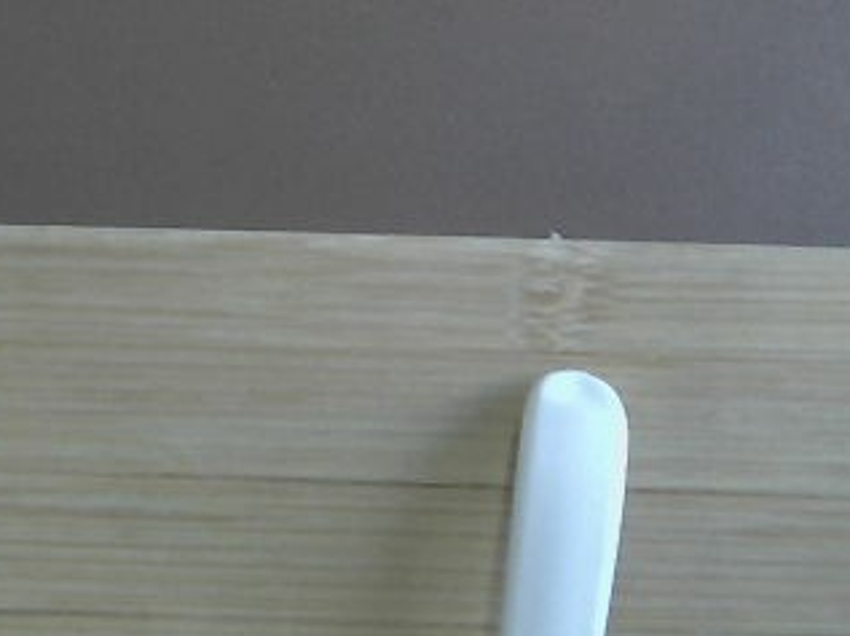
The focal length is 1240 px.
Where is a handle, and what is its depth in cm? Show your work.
Pixel: (569, 481)
Edge pixels: (506, 590), (607, 601)
Size in pixels = √((607 − 506)² + (601 − 590)²) = 102 px
True size ≈ 1.6 cm
Depth = focal length × true size ÷ size in pixels = 1240 × 1.6 ÷ 102 = 19.5 cm
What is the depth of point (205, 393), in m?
0.21
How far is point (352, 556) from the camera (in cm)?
20.6
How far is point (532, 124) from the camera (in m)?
0.23
